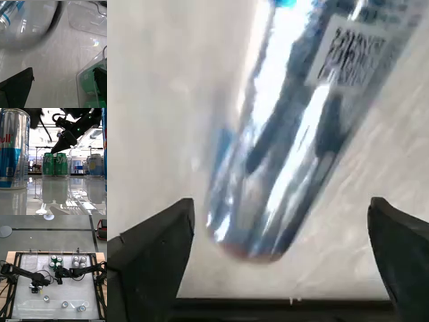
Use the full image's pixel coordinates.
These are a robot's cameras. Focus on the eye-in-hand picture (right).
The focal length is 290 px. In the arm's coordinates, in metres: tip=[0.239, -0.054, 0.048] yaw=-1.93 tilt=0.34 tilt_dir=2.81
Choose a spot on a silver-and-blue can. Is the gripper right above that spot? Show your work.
Silver-and-blue can: at (290, 134)
Where the gripper would land: (273, 126)
Gap right in the picture ≈ 0.010 m
Gap up in the picture ≈ -0.006 m
Picture right, in the arm's axes = (cos(yaw), sin(yaw)) = (cos(-1.93), sin(-1.93)) = (-0.352, -0.936)
Picture up, in the arm's axes = (-sin(yaw), cos(yaw)) = (0.936, -0.352)
Move = gap right × picture right + gap up × picture up = 0.010 × (-0.352, -0.936) + (-0.006) × (0.936, -0.352) = (-0.009, -0.007) m
Goal = tip + move = (0.239, -0.054) + (-0.009, -0.007) = (0.230, -0.061) m
Length of the move = √((-0.009)² + (-0.007)²) = 0.011 m
Lined up (within 0.02 m)? 0.011 < 0.02, so yes
